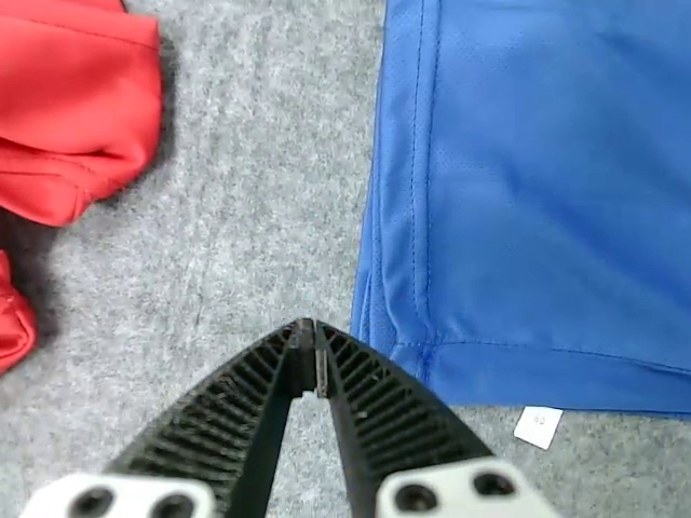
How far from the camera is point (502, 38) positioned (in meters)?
0.179

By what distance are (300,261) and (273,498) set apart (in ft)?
0.318

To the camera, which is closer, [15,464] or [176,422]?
[176,422]

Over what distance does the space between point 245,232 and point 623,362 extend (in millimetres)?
151

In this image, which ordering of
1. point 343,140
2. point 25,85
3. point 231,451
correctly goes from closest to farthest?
point 231,451, point 25,85, point 343,140

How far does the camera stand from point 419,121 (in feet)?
0.601

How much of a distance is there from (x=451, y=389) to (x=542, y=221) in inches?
2.82

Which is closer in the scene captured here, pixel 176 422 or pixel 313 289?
pixel 176 422

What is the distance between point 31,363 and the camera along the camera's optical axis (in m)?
0.199

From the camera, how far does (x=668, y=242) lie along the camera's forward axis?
180 mm

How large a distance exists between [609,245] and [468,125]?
68mm

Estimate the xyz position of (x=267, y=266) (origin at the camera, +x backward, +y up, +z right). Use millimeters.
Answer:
(-192, -5, -26)

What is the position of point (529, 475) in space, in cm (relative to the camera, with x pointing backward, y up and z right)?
(-19.3, -8.7, 7.6)

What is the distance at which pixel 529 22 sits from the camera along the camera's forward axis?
17.9 centimetres

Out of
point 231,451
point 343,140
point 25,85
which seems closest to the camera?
point 231,451

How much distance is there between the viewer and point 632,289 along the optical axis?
0.598 feet

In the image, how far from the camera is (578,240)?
7.17 inches

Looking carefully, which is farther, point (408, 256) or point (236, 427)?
point (408, 256)

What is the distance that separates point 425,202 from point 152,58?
110mm

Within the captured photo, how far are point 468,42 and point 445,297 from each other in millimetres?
94

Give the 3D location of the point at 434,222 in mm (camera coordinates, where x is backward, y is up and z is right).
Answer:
(-185, 11, 38)

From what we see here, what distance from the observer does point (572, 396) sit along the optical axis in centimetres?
18.7

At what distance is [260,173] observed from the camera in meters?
0.189
